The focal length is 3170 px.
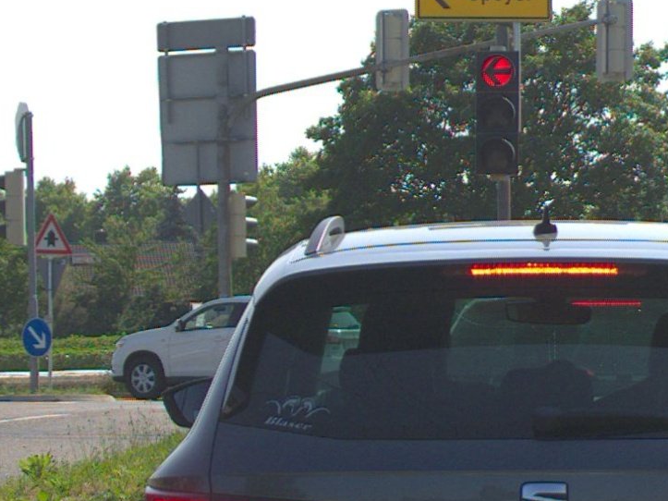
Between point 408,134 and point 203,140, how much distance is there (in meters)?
15.2

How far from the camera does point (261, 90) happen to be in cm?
5458

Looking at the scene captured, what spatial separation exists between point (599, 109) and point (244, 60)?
55.1ft

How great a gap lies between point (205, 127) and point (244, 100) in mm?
948

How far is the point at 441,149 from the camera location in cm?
6950

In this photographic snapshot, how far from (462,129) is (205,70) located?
14568mm

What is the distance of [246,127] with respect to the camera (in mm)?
54768

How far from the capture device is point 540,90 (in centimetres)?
6957

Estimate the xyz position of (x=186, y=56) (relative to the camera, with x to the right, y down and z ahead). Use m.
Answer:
(-2.57, -3.34, 55.34)

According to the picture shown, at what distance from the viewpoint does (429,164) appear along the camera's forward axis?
2930 inches

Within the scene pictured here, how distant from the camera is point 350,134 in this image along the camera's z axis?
7184 cm

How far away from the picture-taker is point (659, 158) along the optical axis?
69.5 metres

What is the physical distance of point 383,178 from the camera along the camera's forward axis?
70.7 m

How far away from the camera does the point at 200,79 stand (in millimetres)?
55311

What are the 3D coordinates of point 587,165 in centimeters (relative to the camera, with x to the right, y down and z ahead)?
(588, -195, 7347)

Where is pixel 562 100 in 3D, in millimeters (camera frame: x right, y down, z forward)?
(4980, -3267, 69061)
